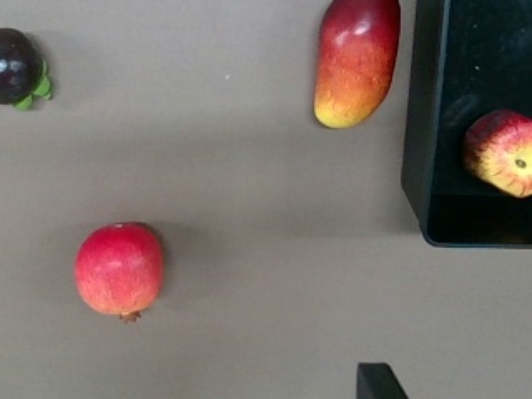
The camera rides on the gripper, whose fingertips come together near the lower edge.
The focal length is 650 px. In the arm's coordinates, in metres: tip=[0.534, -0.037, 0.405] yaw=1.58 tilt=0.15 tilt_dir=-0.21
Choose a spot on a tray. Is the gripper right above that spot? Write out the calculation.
Tray: at (428, 62)
Spot straight below the gripper: (214, 97)
Offset right in the image: about 0.165 m
Offset up in the image: about 0.035 m
Image right, in the arm's axes = (cos(yaw), sin(yaw)) = (cos(1.58), sin(1.58)) = (-0.009, 1.000)
Image up, in the arm's axes = (-sin(yaw), cos(yaw)) = (-1.000, -0.009)
Move = offset right * image right + offset up * image up = 0.165 * (-0.009, 1.000) + 0.035 * (-1.000, -0.009) = (-0.036, 0.165) m
Target = tip + move = (0.534, -0.037) + (-0.036, 0.165) = (0.498, 0.128) m
Length of the move = sqrt((-0.036)^2 + 0.165^2) = 0.169 m
Lined up (within 0.02 m)? 0.169 >= 0.02, so no
